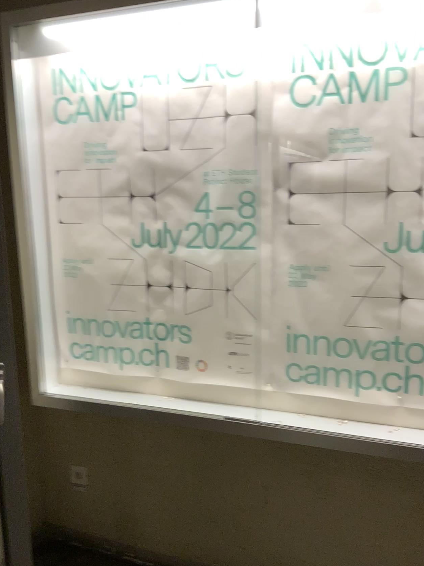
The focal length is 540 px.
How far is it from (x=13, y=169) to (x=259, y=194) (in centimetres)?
105

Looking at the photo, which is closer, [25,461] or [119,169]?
[119,169]

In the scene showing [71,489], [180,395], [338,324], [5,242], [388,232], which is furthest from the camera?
[71,489]

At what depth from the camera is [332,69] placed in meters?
1.73

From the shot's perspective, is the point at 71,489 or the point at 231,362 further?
the point at 71,489

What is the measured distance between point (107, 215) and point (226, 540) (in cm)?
138

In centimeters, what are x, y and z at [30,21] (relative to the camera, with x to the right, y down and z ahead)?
(-69, -99, 206)

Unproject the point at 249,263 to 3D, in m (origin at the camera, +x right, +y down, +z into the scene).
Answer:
(0.13, -0.07, 1.92)

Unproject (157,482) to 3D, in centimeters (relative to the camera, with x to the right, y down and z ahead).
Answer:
(-23, 83, 225)

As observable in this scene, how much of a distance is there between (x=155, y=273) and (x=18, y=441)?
0.76 metres

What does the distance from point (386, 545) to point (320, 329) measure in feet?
2.68

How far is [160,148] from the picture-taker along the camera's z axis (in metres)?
1.98

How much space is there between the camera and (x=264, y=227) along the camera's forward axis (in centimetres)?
189

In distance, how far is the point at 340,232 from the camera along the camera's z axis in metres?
1.79

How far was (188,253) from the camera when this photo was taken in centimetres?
200

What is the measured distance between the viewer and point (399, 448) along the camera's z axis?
5.94 ft

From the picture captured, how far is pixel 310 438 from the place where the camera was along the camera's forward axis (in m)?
1.88

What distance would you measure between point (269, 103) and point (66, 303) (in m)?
1.13

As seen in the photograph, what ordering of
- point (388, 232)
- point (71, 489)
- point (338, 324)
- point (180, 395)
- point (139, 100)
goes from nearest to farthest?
point (388, 232)
point (338, 324)
point (139, 100)
point (180, 395)
point (71, 489)

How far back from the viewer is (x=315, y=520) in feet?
6.62

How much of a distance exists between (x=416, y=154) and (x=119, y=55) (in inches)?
42.4

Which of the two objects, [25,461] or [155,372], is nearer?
[155,372]

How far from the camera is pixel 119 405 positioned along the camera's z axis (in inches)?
83.2
